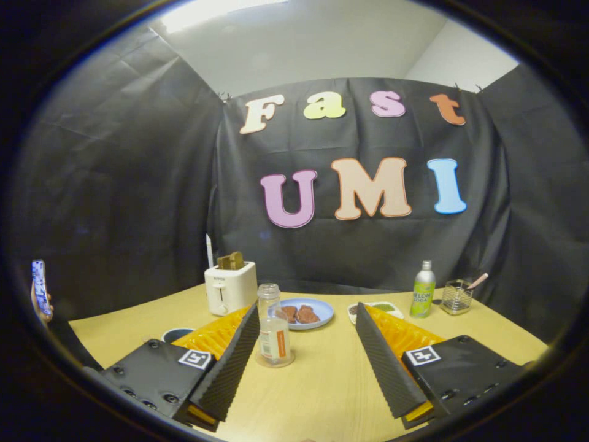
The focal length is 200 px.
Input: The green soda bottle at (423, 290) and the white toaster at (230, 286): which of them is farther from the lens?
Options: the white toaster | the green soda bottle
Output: the white toaster
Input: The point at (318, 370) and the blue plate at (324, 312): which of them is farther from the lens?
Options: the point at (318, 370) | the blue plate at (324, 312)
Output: the blue plate at (324, 312)
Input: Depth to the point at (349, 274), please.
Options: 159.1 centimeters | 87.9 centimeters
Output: 87.9 centimeters
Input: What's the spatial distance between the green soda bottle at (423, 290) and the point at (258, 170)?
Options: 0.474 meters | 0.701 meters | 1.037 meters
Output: 1.037 meters
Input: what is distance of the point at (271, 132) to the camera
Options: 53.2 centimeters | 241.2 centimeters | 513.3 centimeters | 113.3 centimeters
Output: 113.3 centimeters
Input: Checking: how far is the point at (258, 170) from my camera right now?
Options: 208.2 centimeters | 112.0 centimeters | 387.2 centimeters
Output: 112.0 centimeters
